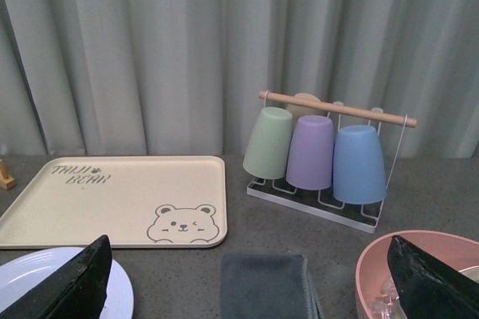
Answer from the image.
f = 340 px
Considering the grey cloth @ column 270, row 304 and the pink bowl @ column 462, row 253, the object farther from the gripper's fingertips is the pink bowl.
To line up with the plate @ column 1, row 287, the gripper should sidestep left.
